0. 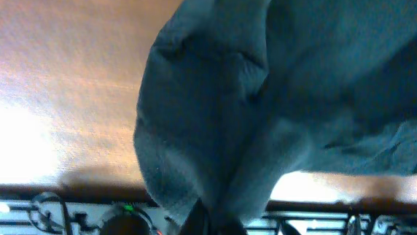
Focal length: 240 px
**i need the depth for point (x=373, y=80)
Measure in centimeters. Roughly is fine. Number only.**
32

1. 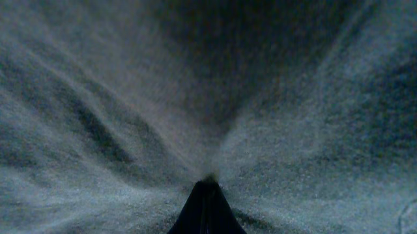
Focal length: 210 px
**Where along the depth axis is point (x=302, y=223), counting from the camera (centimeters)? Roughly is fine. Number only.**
10

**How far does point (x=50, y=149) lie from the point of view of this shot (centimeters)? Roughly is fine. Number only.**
9

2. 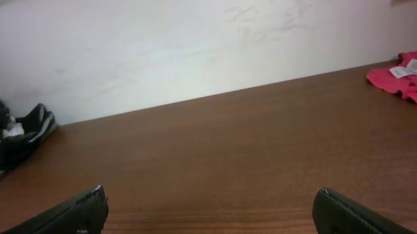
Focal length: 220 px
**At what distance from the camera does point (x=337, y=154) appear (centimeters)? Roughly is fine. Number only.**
33

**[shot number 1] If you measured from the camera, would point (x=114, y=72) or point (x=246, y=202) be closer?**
point (x=114, y=72)

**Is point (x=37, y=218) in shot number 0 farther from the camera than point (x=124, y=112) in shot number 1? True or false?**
true

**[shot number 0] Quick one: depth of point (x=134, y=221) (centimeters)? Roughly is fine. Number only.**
29

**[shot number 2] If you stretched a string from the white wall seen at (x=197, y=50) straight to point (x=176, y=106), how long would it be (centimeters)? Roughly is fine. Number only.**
17

